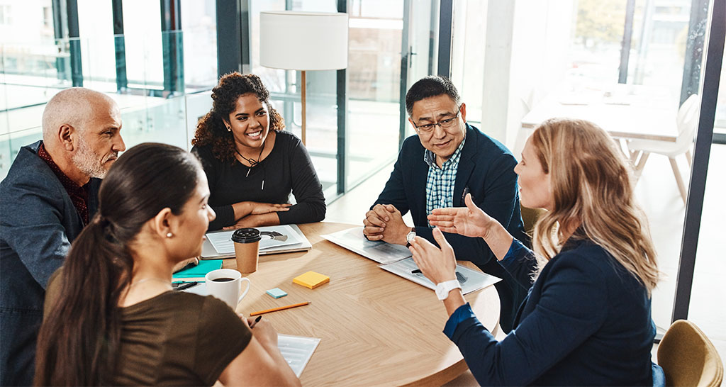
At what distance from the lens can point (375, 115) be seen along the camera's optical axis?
5.33 m

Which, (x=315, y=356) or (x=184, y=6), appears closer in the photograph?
(x=315, y=356)

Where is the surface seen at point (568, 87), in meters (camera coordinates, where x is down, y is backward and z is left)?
(-0.56, -3.26, -1.08)

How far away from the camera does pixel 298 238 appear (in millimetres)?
2285

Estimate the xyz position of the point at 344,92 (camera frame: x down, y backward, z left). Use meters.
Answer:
(-0.80, -4.95, 0.15)

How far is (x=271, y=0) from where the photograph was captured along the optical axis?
4305mm

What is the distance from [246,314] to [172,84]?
2.16 meters

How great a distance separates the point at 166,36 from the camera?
3.45m

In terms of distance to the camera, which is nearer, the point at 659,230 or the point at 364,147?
the point at 659,230

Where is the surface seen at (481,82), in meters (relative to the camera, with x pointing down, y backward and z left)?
(-0.66, -3.72, -0.71)

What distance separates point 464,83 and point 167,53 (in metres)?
1.75

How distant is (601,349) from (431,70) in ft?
11.9

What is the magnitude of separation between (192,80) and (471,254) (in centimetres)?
224

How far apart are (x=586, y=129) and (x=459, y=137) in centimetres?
105

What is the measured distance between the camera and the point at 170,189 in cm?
115

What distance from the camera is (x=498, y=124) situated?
3627 mm

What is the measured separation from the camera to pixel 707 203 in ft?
10.3

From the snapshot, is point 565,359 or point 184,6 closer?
point 565,359

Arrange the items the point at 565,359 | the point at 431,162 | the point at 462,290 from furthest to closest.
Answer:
1. the point at 431,162
2. the point at 462,290
3. the point at 565,359

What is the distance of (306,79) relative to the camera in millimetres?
4723

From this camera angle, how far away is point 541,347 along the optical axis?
4.37 feet

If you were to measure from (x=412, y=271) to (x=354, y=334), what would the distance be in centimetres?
46

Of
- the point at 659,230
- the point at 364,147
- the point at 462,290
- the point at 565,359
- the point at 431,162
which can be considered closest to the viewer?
the point at 565,359
